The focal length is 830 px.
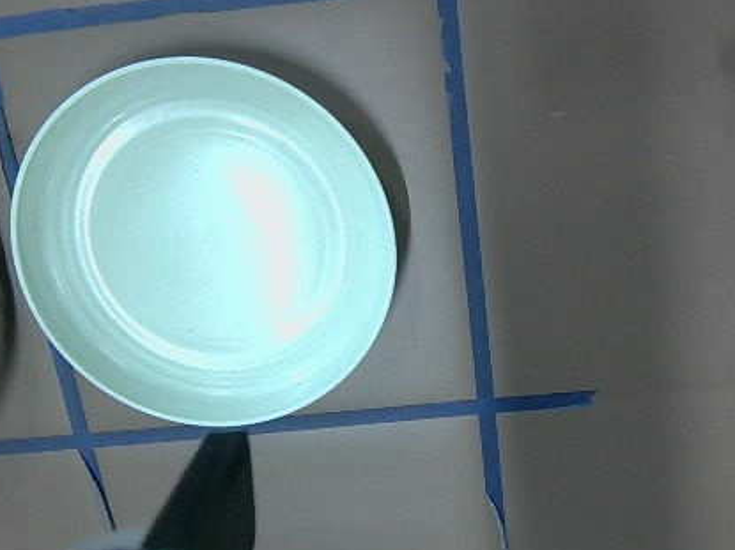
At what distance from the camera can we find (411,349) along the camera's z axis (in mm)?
468

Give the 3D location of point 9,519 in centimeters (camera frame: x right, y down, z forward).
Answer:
(-21.9, 15.0, 53.3)

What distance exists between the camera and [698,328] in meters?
0.447

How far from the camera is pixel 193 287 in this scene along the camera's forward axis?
1.510 ft

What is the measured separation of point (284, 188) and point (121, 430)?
18.3cm

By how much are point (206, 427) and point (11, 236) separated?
152 millimetres

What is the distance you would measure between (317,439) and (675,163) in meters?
0.256

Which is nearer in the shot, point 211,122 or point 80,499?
point 211,122

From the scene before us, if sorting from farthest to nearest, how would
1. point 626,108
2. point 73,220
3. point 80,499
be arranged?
1. point 80,499
2. point 73,220
3. point 626,108

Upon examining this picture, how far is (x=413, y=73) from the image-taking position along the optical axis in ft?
1.368

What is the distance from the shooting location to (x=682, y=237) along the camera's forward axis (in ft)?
1.414

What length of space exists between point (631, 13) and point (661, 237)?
11.9cm

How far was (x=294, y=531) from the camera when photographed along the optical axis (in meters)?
0.517

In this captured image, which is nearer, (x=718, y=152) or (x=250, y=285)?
(x=718, y=152)

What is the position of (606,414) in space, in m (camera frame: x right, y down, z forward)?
(0.138, 0.081, 0.471)

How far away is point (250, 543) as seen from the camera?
5.78 inches

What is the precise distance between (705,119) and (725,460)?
0.666ft

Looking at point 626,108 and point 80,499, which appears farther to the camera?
point 80,499

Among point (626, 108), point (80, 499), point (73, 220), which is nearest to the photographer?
point (626, 108)

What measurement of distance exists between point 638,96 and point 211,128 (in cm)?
21.8

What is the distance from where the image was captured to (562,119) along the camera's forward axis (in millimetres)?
417

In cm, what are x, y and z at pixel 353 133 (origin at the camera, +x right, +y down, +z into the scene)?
(-0.7, -7.4, 43.1)

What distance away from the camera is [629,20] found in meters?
0.397
